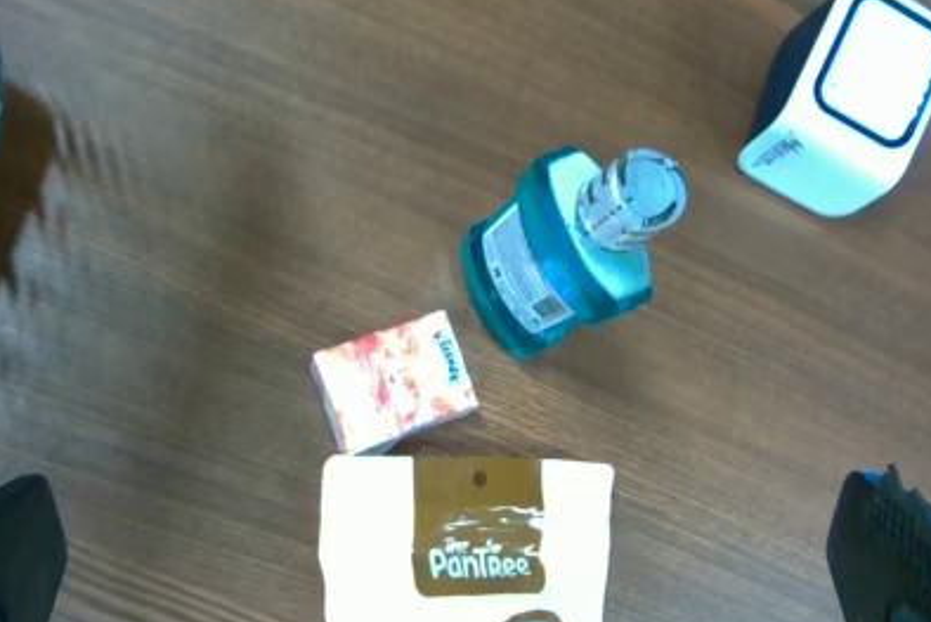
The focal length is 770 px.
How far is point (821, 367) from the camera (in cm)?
48.3
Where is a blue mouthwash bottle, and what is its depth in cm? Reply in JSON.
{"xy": [556, 251], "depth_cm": 32.0}
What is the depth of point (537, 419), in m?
0.425
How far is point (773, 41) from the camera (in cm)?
55.5
